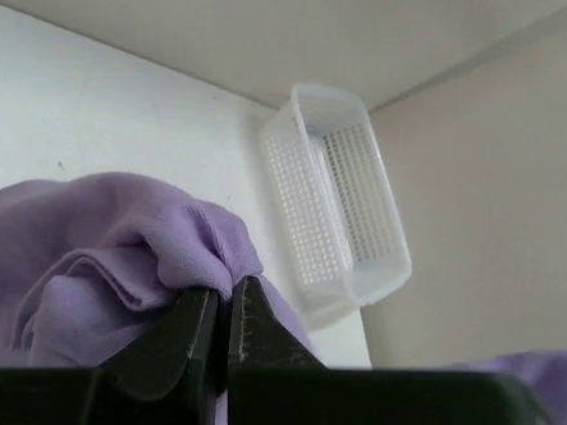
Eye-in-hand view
Prompt: Length of the basket @ [319, 218]?
Response: 34.1 cm end to end.

Prompt: Give me the range from the camera to the basket @ [319, 218].
Response: Around 73.0 cm.

